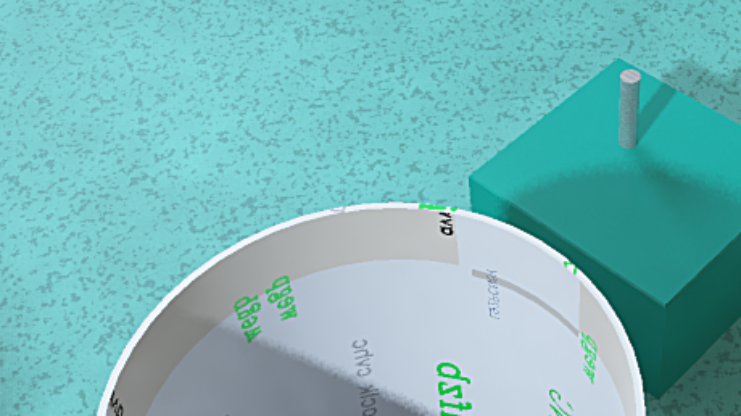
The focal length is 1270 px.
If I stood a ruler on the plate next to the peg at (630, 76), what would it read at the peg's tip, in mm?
24
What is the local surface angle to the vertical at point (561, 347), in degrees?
3
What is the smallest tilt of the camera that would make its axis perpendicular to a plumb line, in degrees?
47
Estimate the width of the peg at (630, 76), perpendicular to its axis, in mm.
5
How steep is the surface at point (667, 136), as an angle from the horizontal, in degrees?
0
